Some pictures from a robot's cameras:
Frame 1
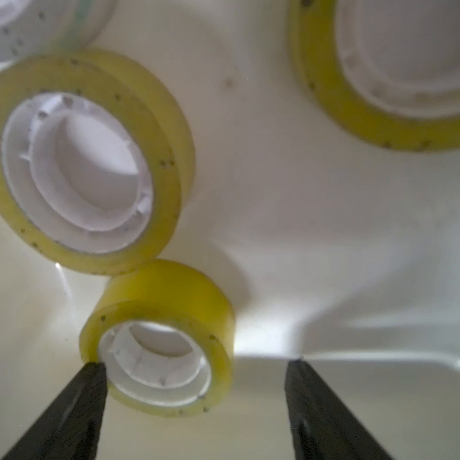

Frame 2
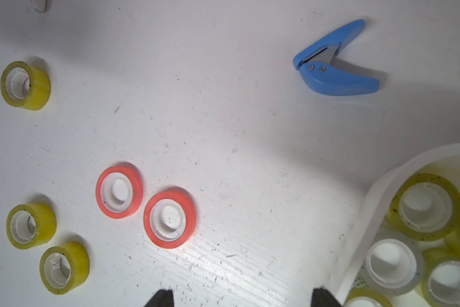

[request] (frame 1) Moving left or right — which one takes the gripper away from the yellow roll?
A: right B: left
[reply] A
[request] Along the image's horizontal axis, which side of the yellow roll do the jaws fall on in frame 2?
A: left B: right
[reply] B
